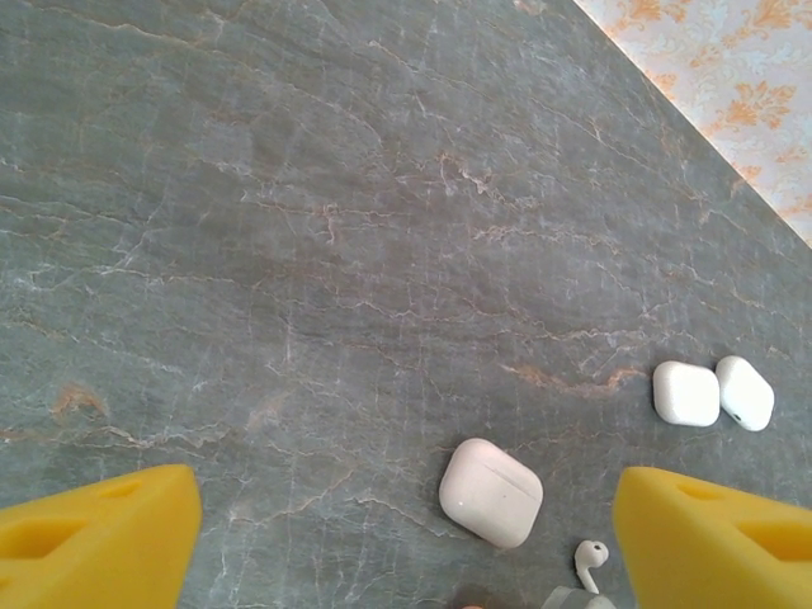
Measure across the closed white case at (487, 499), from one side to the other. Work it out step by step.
Physical span ≈ 4.3 cm
Edge pixels: (470, 529), (512, 457)
Span in pixels = √((512 - 470)² + (529 - 457)²) = 83 px
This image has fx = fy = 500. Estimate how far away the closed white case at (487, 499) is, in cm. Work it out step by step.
Depth = focal length · physical span / span in pixels = 500 · 4.3 / 83 = 25.9 cm
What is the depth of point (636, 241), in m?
0.39
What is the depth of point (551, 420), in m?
0.31
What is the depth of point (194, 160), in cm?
24.0
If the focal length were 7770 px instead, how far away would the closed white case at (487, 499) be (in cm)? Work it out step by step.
Depth = focal length · physical span / span in pixels = 7770 · 4.3 / 83 = 402.5 cm
